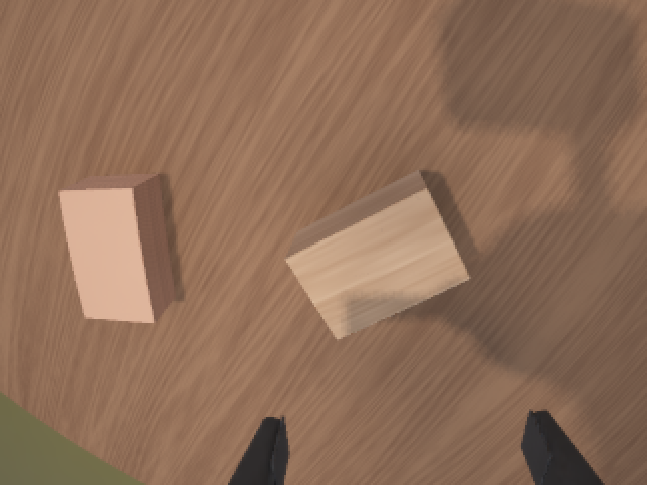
1. Give me the range from the camera to the block located at <375, 257>.
In camera coordinates, the block located at <375, 257> has a depth of 0.169 m.
2. How much lateral travel brings the tool tip in line with the block located at <375, 257>?
The lateral move that lines the hand up with the block located at <375, 257> is 0.007 m left.
3. How far is the block located at <119, 247> from me, looking through this camera?
Along the camera's viewing axis, the block located at <119, 247> is 0.172 m out.
4. I'm the arm. In my wrist camera, how far is the block located at <119, 247> above or below where I'm pointing?
To bring the jaws onto the block located at <119, 247> vertically in the wrist view, the gripper should travel 0.021 m up.
5. Find the gripper-frame vertical offset from the pointing axis to the block located at <375, 257>.
On the wrist cam picture, the block located at <375, 257> is away from where the fingers aim, vertically, by 0.019 m up.
6. Say whether the arm needs to shift left or right to align with the block located at <119, 247>.
Relative to the end effector, the block located at <119, 247> falls on the left.
